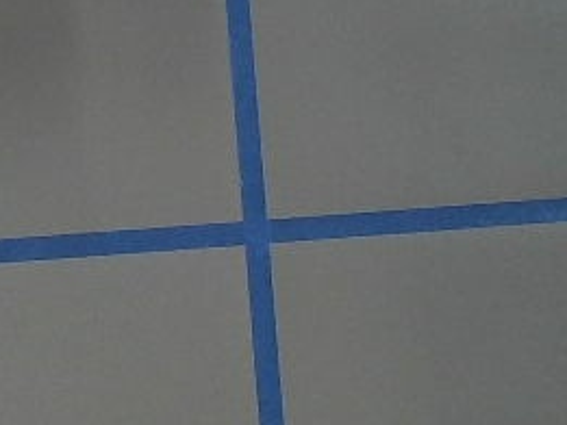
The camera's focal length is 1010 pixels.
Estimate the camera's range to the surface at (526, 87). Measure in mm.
435mm.
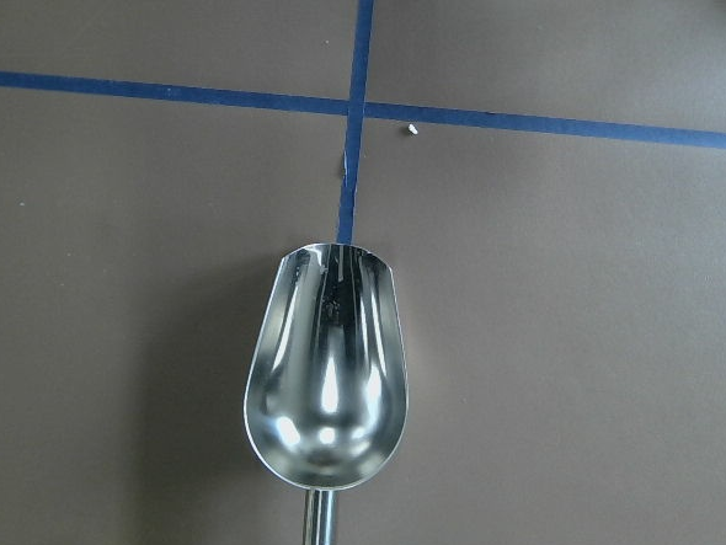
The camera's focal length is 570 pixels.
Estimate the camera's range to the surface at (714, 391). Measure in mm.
379mm.
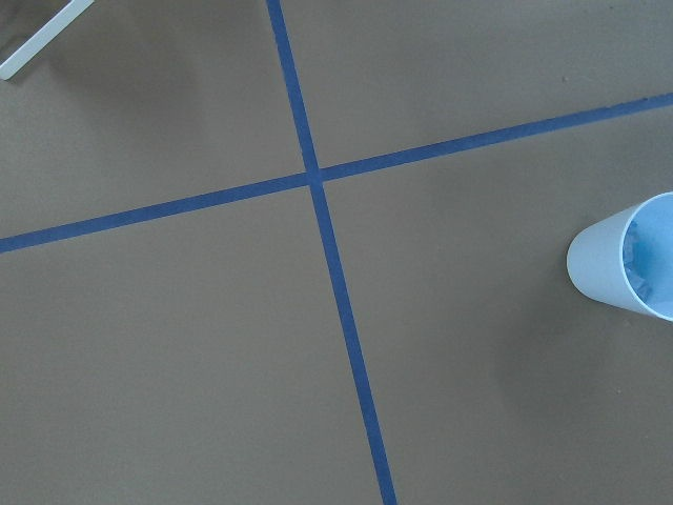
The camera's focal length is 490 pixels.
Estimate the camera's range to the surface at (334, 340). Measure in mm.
355mm.
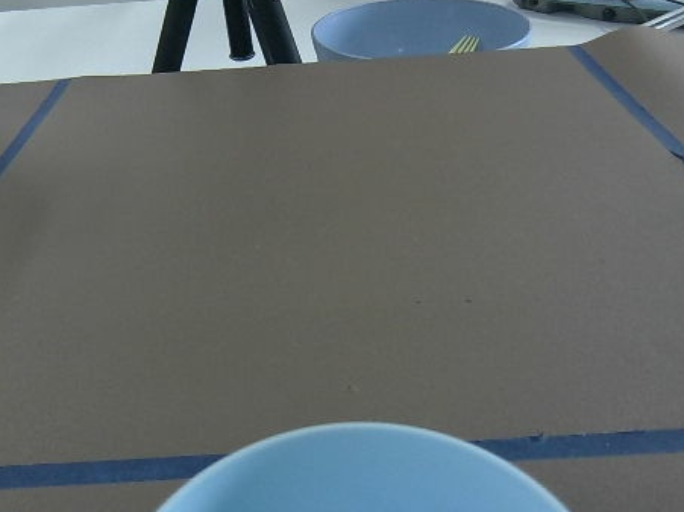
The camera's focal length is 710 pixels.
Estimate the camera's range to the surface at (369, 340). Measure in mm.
281mm.
